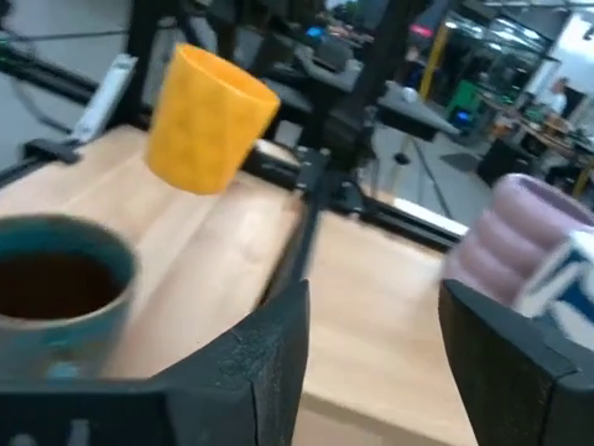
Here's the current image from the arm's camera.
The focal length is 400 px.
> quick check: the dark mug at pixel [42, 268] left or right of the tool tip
The dark mug at pixel [42, 268] lies to the gripper's left.
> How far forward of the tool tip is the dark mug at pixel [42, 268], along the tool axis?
The remaining forward travel before the fingers are even with the dark mug at pixel [42, 268] is 15.2 centimeters.
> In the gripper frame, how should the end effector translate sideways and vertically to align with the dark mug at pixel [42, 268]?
Aligning the claw with the dark mug at pixel [42, 268] in the gripper's own frame takes 21.7 centimeters left and 6.9 centimeters down.
